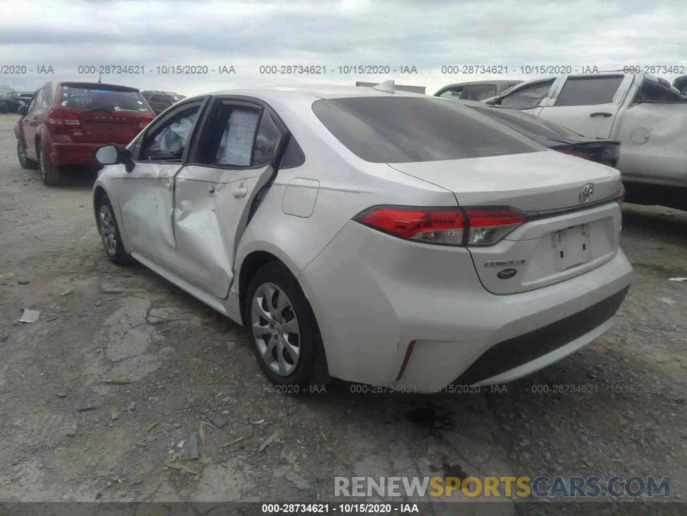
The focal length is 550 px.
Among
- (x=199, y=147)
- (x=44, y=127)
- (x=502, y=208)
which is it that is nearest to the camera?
(x=502, y=208)

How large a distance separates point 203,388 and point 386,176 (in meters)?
1.56

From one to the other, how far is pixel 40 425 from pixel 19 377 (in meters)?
0.55

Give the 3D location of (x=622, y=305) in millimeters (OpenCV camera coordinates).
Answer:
(2050, 348, 4078)

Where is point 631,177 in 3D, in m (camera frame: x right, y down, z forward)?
(2.90, -0.81, 5.60)

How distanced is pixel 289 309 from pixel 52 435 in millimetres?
1240

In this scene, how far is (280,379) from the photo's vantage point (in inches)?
111

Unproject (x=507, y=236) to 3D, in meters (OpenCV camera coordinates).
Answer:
(0.63, -0.08, 2.13)

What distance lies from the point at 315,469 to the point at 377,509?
0.33m

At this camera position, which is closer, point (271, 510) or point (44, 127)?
point (271, 510)

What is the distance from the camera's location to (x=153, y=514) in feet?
6.98

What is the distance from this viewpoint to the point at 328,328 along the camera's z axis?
2.39m

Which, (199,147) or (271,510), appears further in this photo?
(199,147)

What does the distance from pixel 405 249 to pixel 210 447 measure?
4.21 feet

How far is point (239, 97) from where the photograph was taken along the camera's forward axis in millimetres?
3248

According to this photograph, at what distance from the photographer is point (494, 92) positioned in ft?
30.6

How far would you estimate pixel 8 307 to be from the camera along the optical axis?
3932 millimetres

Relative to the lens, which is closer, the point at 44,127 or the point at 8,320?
the point at 8,320

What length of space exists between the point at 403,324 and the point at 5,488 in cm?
175

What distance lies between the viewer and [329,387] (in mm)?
2834

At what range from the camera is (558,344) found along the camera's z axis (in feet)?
7.86

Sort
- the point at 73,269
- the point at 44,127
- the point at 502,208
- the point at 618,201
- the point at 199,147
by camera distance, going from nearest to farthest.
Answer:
the point at 502,208 → the point at 618,201 → the point at 199,147 → the point at 73,269 → the point at 44,127

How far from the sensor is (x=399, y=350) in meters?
2.19
